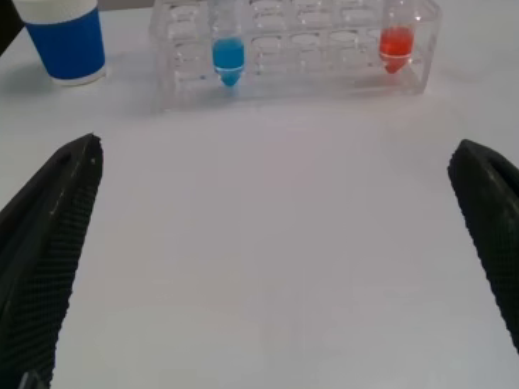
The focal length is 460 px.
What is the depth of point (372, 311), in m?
0.249
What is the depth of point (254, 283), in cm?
26.7
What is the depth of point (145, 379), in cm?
22.8
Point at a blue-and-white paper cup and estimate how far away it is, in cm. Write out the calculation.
Pixel: (53, 12)
Edge pixels: (29, 32), (99, 23)
Size in pixels = sqrt((99 - 29)^2 + (32 - 23)^2) = 71 px
Actual size: about 6.4 cm
Distance = focal length * actual size / size in pixels = 460 * 6.4 / 71 = 41.5 cm
